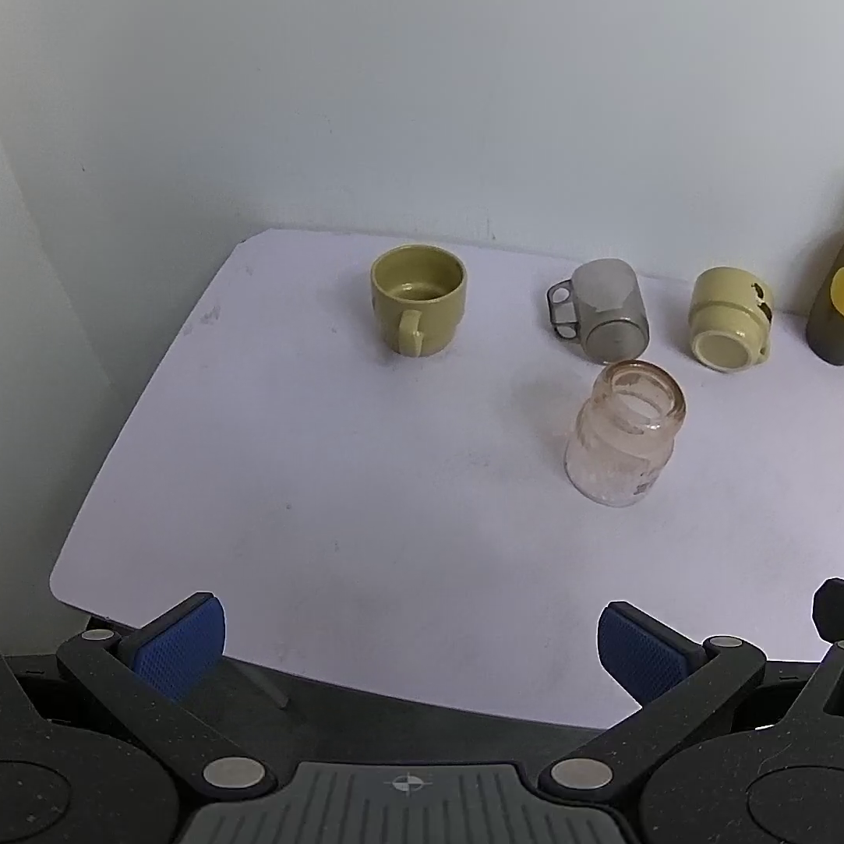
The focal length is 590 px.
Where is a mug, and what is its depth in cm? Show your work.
Pixel: (416, 283)
Opposite edges: (372, 301), (464, 301)
Apparent size = 464 − 372 = 92 px
True size ≈ 7.9 cm
Depth = focal length × true size / apparent size = 590 × 7.9 / 92 = 50.7 cm
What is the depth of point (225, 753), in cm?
6.3
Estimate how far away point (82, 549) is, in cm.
43.0
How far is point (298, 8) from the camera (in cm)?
44.6
